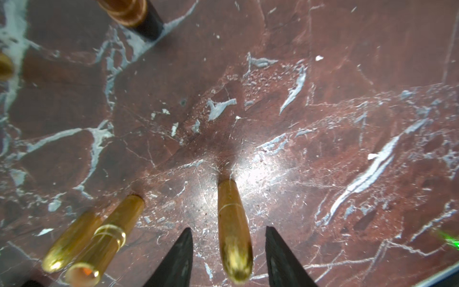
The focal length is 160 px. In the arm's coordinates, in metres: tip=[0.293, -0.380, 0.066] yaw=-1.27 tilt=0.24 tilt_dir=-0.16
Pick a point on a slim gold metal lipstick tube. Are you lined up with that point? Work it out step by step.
Slim gold metal lipstick tube: pixel (233, 224)
Where the gripper would land: (229, 233)
Error right in the image ≈ 0.003 m
Error up in the image ≈ 0.005 m
Image right, in the arm's axes = (cos(yaw), sin(yaw)) = (cos(-1.27), sin(-1.27)) = (0.296, -0.955)
Image up, in the arm's axes = (-sin(yaw), cos(yaw)) = (0.955, 0.296)
Move = error right × image right + error up × image up = 0.003 × (0.296, -0.955) + 0.005 × (0.955, 0.296) = (0.006, -0.001) m
Target = tip + move = (0.293, -0.380) + (0.006, -0.001) = (0.299, -0.381) m
Distance to move = √(0.006² + (-0.001)²) = 0.006 m
Lined up (within 0.02 m)? 0.006 < 0.02, so yes
